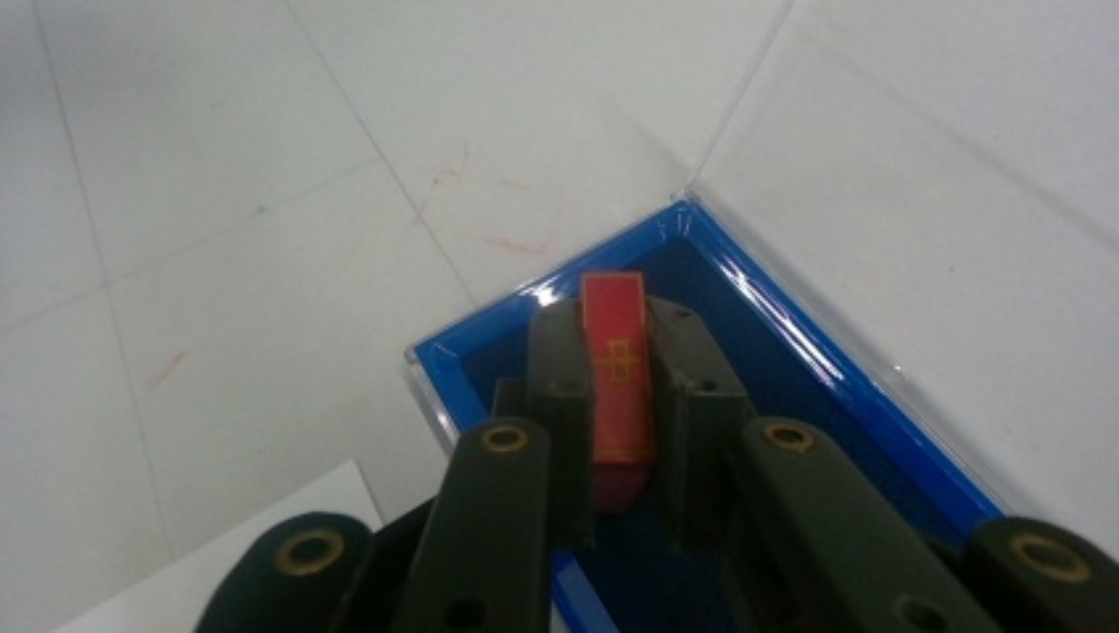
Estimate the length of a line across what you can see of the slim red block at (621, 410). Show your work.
True size ≈ 4.1 cm
Endpoints: (611, 273), (629, 500)
Apparent size = √((629 − 611)² + (500 − 273)²) = 228 px
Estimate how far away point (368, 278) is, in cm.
16.8
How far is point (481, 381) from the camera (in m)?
0.132
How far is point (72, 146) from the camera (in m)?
0.202
